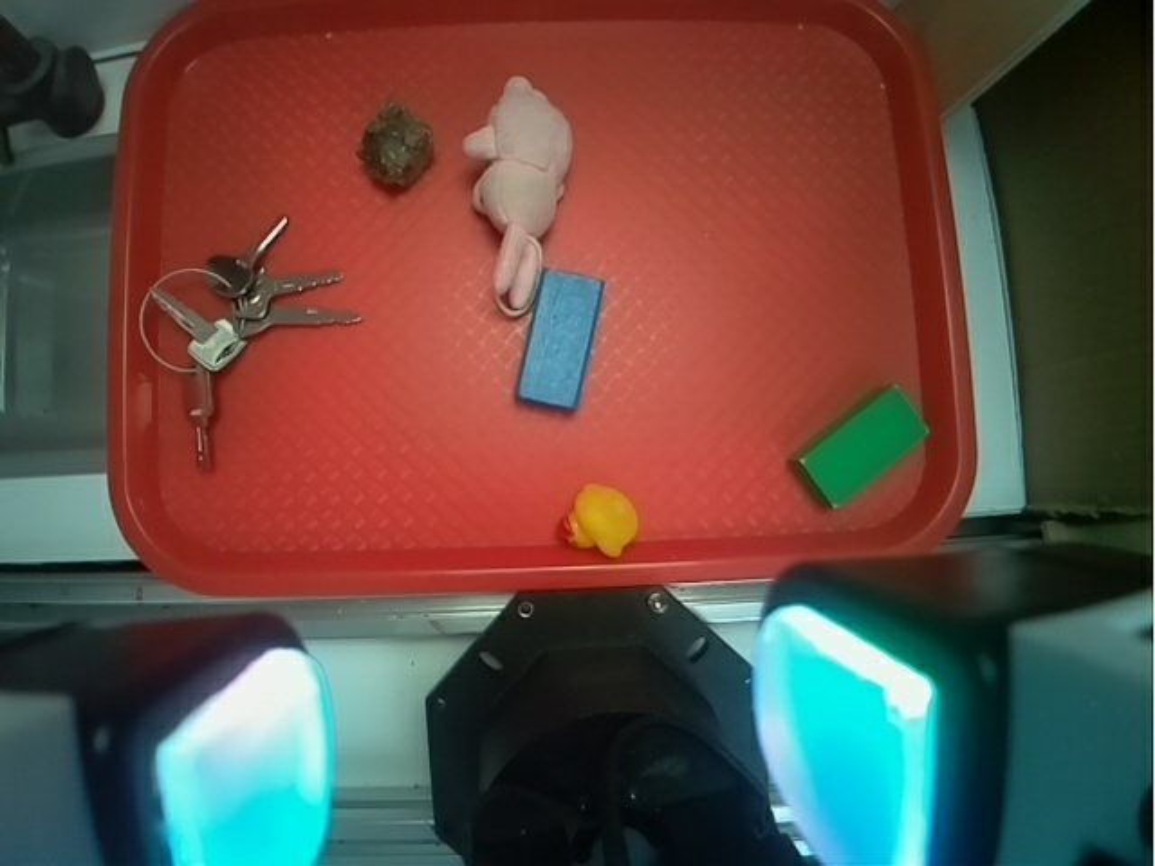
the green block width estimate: 0.03 metres.
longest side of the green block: 0.06 metres.
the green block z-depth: 0.27 metres.
